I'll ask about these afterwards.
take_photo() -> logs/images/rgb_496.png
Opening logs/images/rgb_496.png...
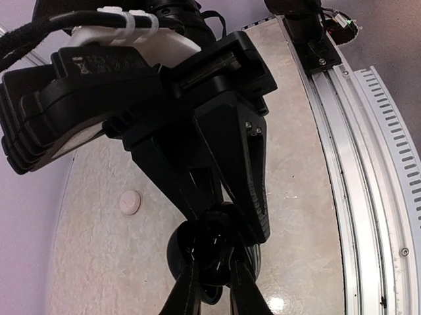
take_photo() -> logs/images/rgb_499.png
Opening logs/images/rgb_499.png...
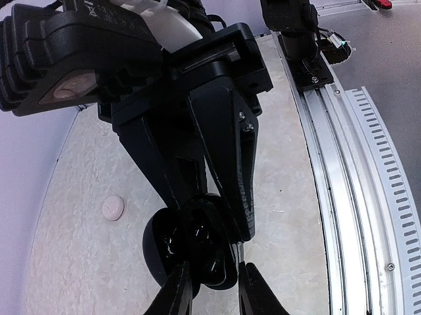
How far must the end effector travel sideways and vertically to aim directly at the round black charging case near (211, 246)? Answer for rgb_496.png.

I'd say 0.0 inches to the left and 0.1 inches up.

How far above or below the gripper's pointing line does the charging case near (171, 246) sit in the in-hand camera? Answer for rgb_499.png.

Around 0.3 inches up, I think.

